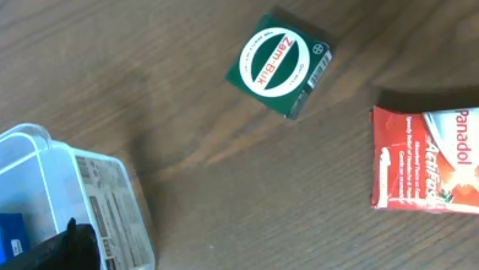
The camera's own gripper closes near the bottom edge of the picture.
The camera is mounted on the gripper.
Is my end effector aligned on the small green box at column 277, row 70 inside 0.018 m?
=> no
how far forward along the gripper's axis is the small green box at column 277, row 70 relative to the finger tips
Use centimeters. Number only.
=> 21.8
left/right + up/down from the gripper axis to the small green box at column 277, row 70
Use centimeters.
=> left by 1.4 and down by 2.5
